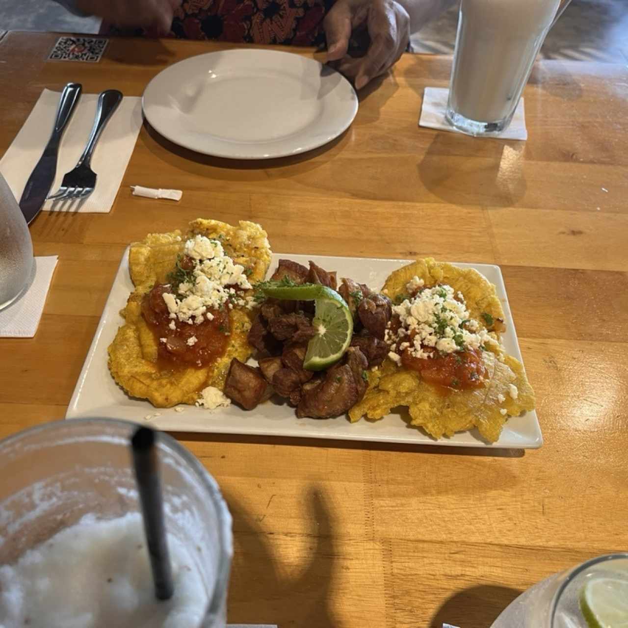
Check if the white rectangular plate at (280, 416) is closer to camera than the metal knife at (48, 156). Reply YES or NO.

YES

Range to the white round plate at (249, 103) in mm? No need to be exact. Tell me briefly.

844mm from the camera.

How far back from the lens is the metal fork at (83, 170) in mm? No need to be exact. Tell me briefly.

I'd estimate 761mm.

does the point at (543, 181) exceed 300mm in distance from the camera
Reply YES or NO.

YES

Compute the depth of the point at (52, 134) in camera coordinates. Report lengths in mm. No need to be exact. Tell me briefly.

It's about 793mm away.

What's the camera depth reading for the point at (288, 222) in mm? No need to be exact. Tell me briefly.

Close to 745mm.

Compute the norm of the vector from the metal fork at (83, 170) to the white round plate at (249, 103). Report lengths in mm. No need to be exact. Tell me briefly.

They're about 185mm apart.

